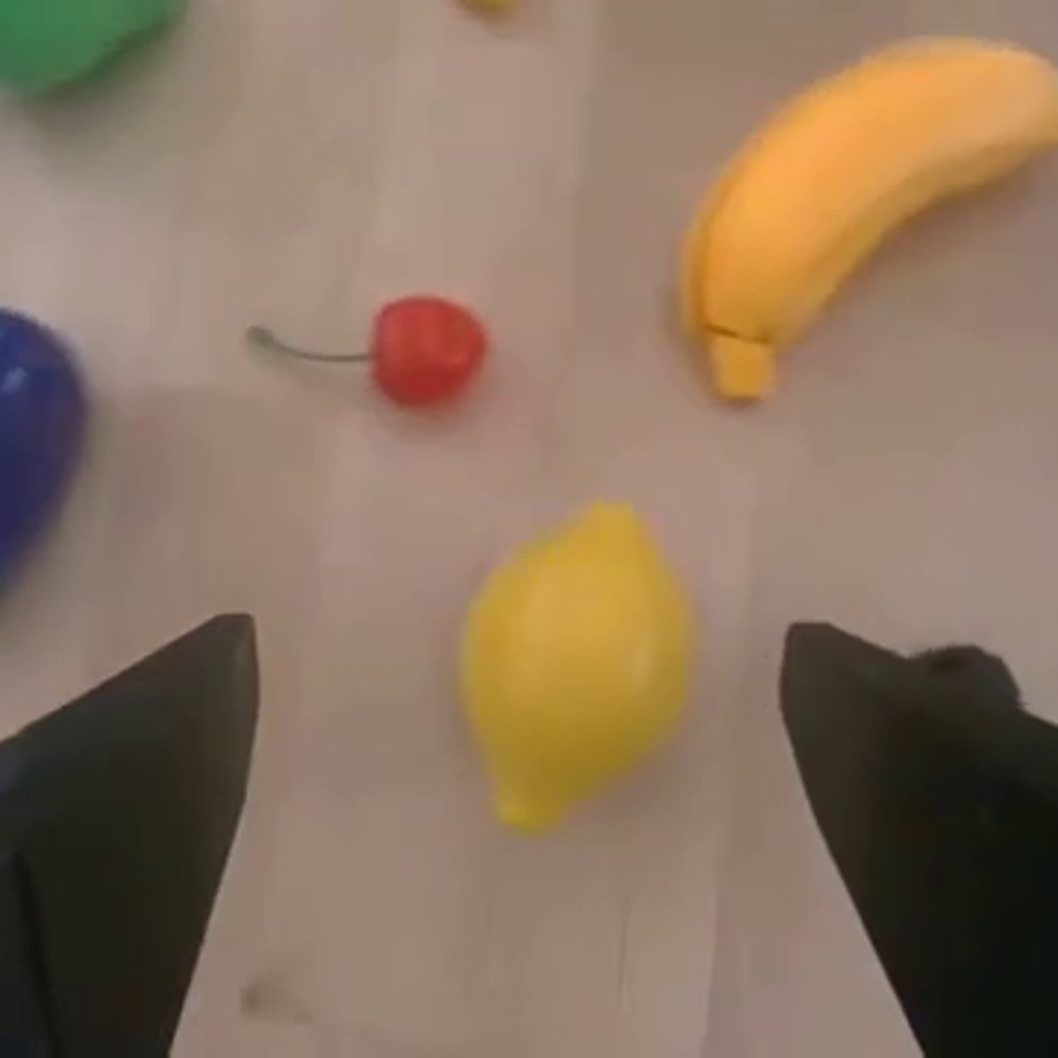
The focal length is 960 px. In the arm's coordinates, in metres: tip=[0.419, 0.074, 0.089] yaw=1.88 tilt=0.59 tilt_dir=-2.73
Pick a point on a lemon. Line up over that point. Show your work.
Lemon: pixel (577, 659)
Going straight down, the gripper lands at: (518, 709)
Gap right in the picture ≈ 0.011 m
Gap up in the picture ≈ 0.008 m
Picture right, in the arm's axes = (cos(yaw), sin(yaw)) = (cos(1.88), sin(1.88)) = (-0.304, 0.953)
Picture up, in the arm's axes = (-sin(yaw), cos(yaw)) = (-0.953, -0.304)
Move = gap right × picture right + gap up × picture up = 0.011 × (-0.304, 0.953) + 0.008 × (-0.953, -0.304) = (-0.011, 0.008) m
New position = tip + move = (0.419, 0.074) + (-0.011, 0.008) = (0.408, 0.082) m
Distance to move = √((-0.011)² + 0.008²) = 0.014 m
Lined up before moving (within 0.02 m)? 0.014 < 0.02, so yes
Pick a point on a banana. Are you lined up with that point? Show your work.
Banana: pixel (856, 180)
Going straight down, the gripper lands at: (518, 709)
Gap right in the picture ≈ 0.070 m
Gap up in the picture ≈ 0.104 m
Picture right, in the arm's axes = (cos(yaw), sin(yaw)) = (cos(1.88), sin(1.88)) = (-0.304, 0.953)
Picture up, in the arm's axes = (-sin(yaw), cos(yaw)) = (-0.953, -0.304)
Move = gap right × picture right + gap up × picture up = 0.070 × (-0.304, 0.953) + 0.104 × (-0.953, -0.304) = (-0.120, 0.035) m
New position = tip + move = (0.419, 0.074) + (-0.120, 0.035) = (0.299, 0.109) m
Distance to move = √((-0.120)² + 0.035²) = 0.125 m
Lined up (within 0.02 m)? 0.125 ≥ 0.02, so no
